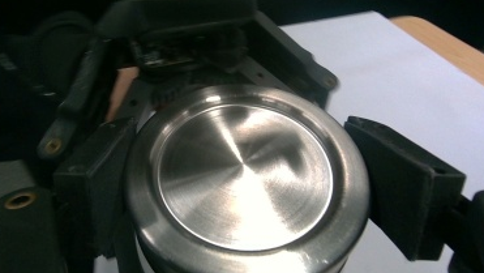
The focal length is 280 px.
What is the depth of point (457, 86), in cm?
38.7
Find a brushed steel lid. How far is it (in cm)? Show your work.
Location: (247, 186)
Endpoints: (127, 179), (367, 179)
Size in pixels = 367 − 127 = 240 px
Actual size ≈ 6.4 cm
Depth = focal length × actual size ÷ size in pixels = 280 × 6.4 ÷ 240 = 7.5 cm
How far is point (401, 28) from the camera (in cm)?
55.0
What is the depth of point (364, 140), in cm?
8.5
